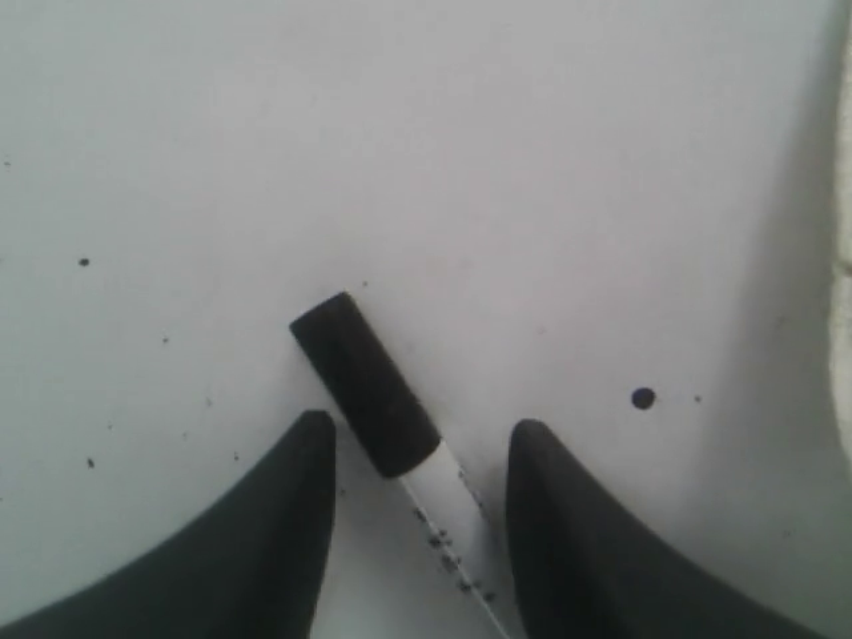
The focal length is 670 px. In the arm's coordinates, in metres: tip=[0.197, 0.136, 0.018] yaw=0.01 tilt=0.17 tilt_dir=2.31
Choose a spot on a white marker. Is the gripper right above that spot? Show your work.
White marker: pixel (439, 513)
Spot straight below the gripper: (422, 469)
Error right in the image ~ 0.004 m
Error up in the image ~ -0.008 m
Image right, in the arm's axes = (cos(yaw), sin(yaw)) = (cos(0.01), sin(0.01)) = (1.000, 0.010)
Image up, in the arm's axes = (-sin(yaw), cos(yaw)) = (-0.010, 1.000)
Move = error right * image right + error up * image up = 0.004 * (1.000, 0.010) + (-0.008) * (-0.010, 1.000) = (0.004, -0.008) m
Target = tip + move = (0.197, 0.136) + (0.004, -0.008) = (0.201, 0.128) m
Length of the move = sqrt(0.004**2 + (-0.008)**2) = 0.009 m
Lined up (within 0.02 m)? 0.009 < 0.02, so yes
